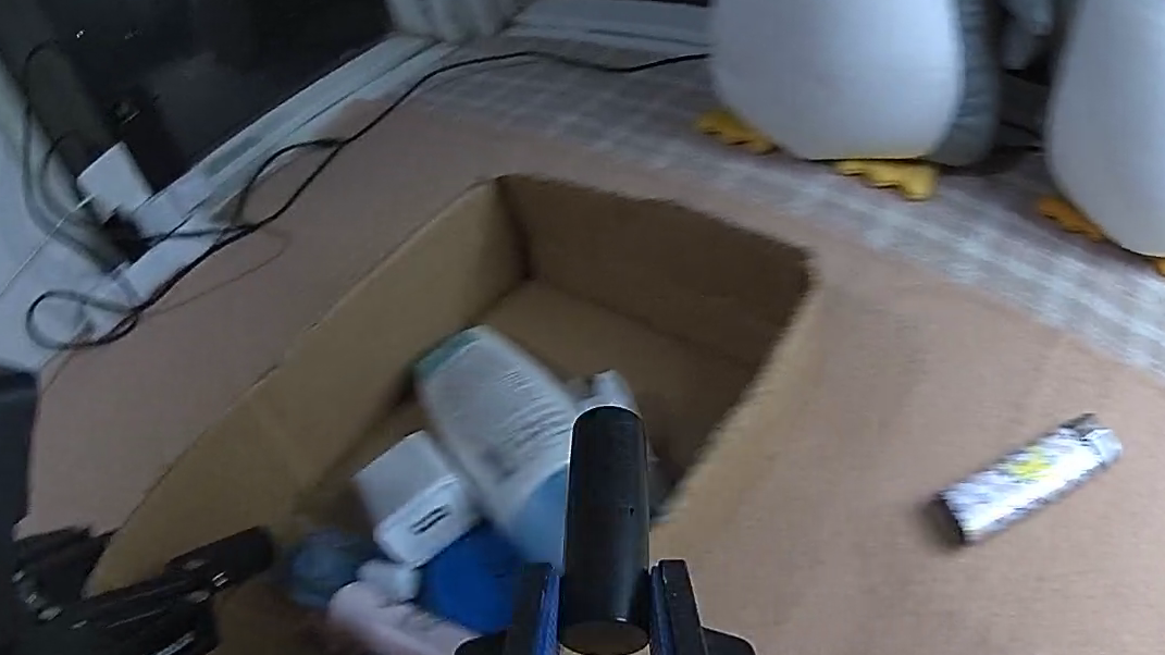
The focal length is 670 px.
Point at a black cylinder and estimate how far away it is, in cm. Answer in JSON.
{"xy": [602, 607], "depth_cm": 11.3}
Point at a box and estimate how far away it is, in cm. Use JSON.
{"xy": [698, 308], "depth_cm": 27.3}
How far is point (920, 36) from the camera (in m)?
0.269
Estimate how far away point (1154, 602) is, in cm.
17.5
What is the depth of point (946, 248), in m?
0.302
